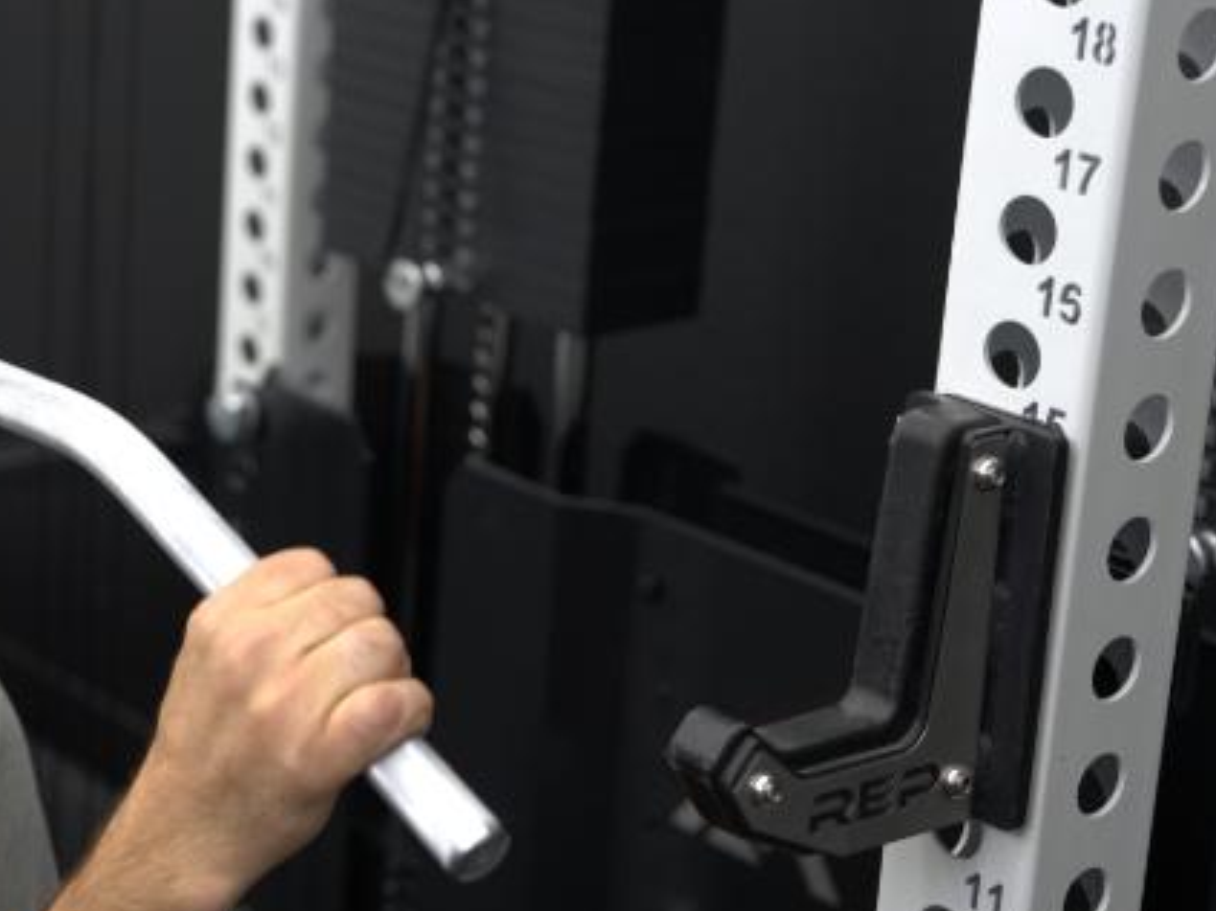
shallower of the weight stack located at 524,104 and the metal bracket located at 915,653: the metal bracket
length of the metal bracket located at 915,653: 0.21m
